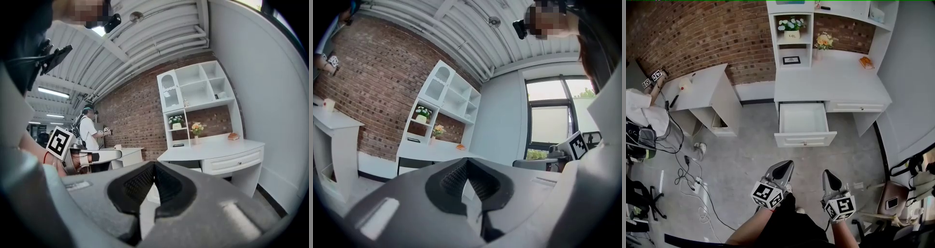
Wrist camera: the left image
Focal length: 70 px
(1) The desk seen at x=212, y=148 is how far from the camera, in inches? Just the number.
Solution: 24.2
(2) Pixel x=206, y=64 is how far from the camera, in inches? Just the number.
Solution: 31.4
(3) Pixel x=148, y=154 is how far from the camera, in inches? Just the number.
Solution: 55.1
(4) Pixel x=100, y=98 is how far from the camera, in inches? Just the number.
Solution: 94.5
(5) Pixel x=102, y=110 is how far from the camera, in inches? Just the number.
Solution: 89.6
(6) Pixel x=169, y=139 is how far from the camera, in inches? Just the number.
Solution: 38.8
